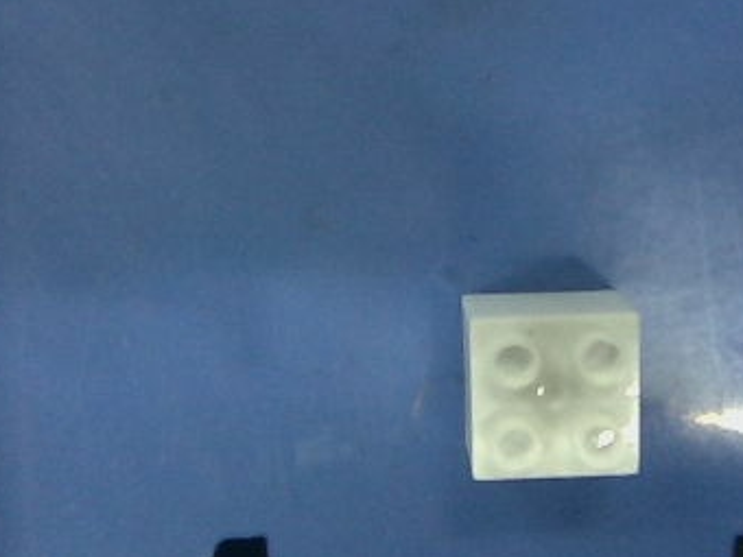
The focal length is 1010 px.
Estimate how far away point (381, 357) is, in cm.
20.6
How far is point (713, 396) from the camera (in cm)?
21.1
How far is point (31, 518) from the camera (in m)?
0.208
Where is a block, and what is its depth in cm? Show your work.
Pixel: (551, 357)
Edges: (551, 294), (554, 478)
Size in the image = √((554 - 551)² + (478 - 294)²) = 184 px
True size ≈ 3.5 cm
Distance = focal length × true size / size in the image = 1010 × 3.5 / 184 = 19.2 cm
